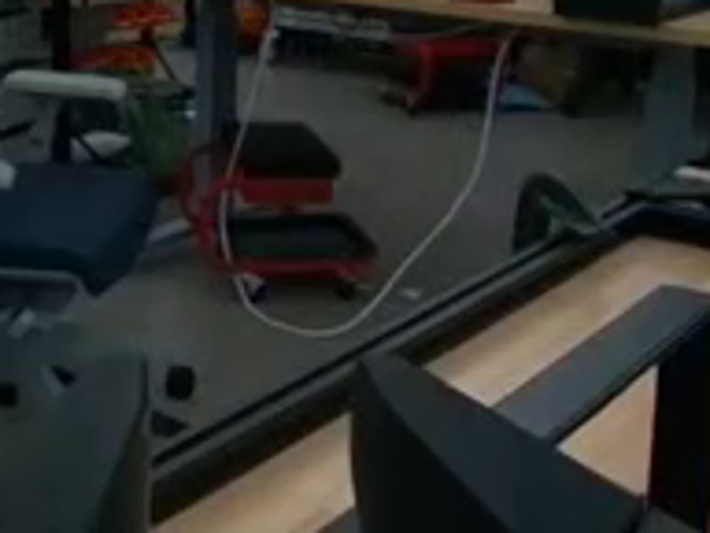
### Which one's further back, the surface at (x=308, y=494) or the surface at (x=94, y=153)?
surface at (x=94, y=153)

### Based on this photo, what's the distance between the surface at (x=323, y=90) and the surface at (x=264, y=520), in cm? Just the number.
401

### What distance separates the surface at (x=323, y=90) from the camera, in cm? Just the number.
439

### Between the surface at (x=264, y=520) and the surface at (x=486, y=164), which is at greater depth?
surface at (x=486, y=164)

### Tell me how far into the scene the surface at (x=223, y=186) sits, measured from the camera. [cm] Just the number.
267

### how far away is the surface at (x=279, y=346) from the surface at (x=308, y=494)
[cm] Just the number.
201

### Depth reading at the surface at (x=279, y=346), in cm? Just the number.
246

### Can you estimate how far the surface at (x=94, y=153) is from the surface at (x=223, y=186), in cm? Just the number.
32

